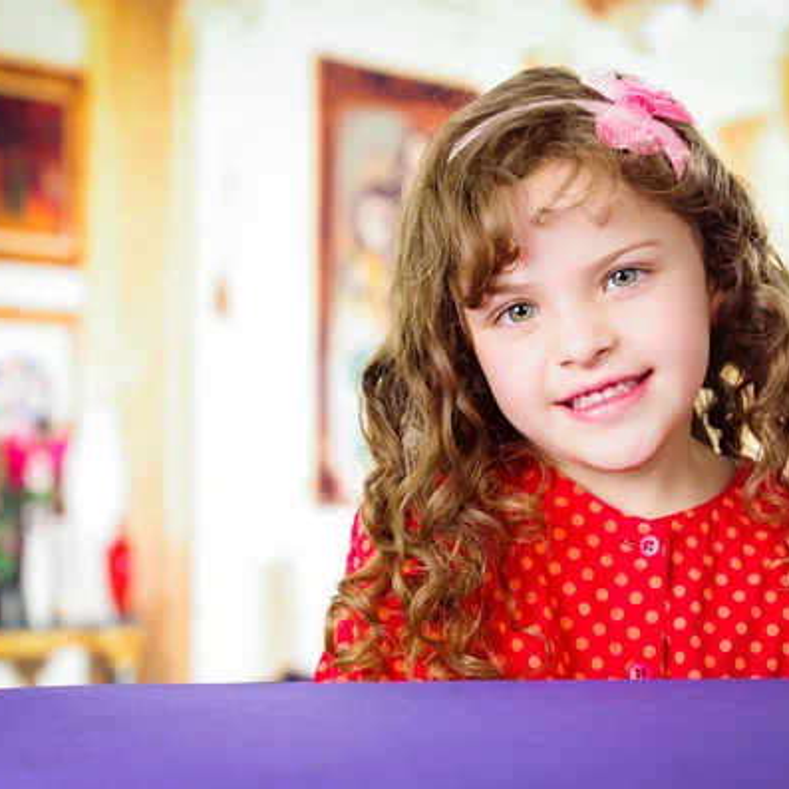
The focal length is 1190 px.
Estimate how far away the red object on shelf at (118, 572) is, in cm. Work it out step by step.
Opposite edges: (121, 526), (126, 619)
Physical size ≈ 33.8 cm
Size in the image = √((126 − 121)² + (619 − 526)²) = 93 px
Depth = focal length × physical size / size in the image = 1190 × 33.8 / 93 = 432.5 cm
